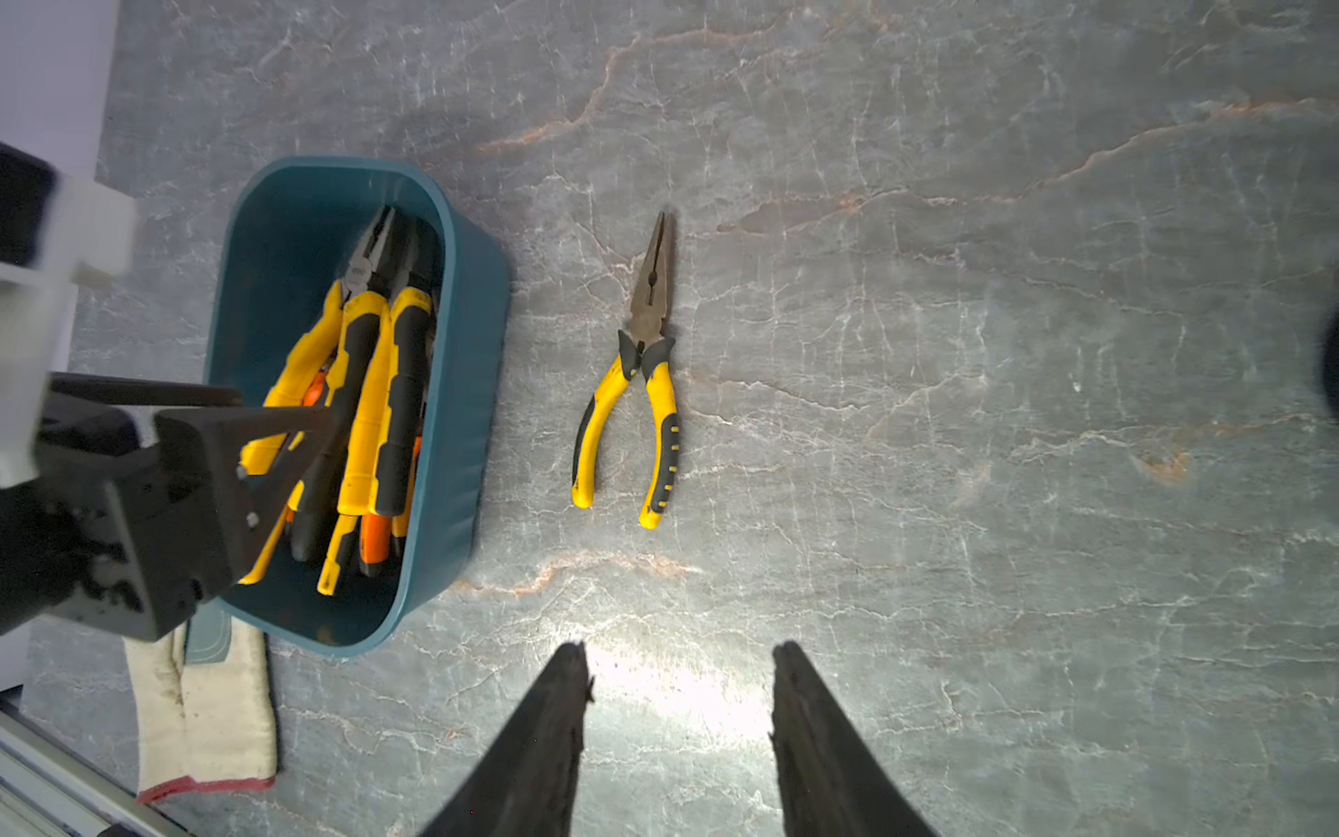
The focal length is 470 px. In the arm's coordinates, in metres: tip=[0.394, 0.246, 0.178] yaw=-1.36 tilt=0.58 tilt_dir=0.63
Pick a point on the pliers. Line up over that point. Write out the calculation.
Pliers: at (644, 347)
Where the gripper would land: (754, 527)
Error right in the picture ≈ -0.059 m
Error up in the picture ≈ 0.092 m
Picture right, in the arm's axes = (cos(yaw), sin(yaw)) = (cos(-1.36), sin(-1.36)) = (0.209, -0.978)
Picture up, in the arm's axes = (-sin(yaw), cos(yaw)) = (0.978, 0.209)
Move = error right × picture right + error up × picture up = -0.059 × (0.209, -0.978) + 0.092 × (0.978, 0.209) = (0.078, 0.077) m
Target = tip + move = (0.394, 0.246) + (0.078, 0.077) = (0.472, 0.323) m
Distance to move = √(0.078² + 0.077²) = 0.110 m
Lined up before moving (within 0.02 m)? 0.110 ≥ 0.02, so no
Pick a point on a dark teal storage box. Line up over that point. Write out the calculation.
Dark teal storage box: at (304, 207)
Where the gripper would land: (754, 527)
Error right in the picture ≈ -0.272 m
Error up in the picture ≈ 0.178 m
Picture right, in the arm's axes = (cos(yaw), sin(yaw)) = (cos(-1.36), sin(-1.36)) = (0.209, -0.978)
Picture up, in the arm's axes = (-sin(yaw), cos(yaw)) = (0.978, 0.209)
Move = error right × picture right + error up × picture up = -0.272 × (0.209, -0.978) + 0.178 × (0.978, 0.209) = (0.117, 0.303) m
Target = tip + move = (0.394, 0.246) + (0.117, 0.303) = (0.511, 0.549) m
Distance to move = √(0.117² + 0.303²) = 0.325 m
Lined up before moving (within 0.02 m)? 0.325 ≥ 0.02, so no
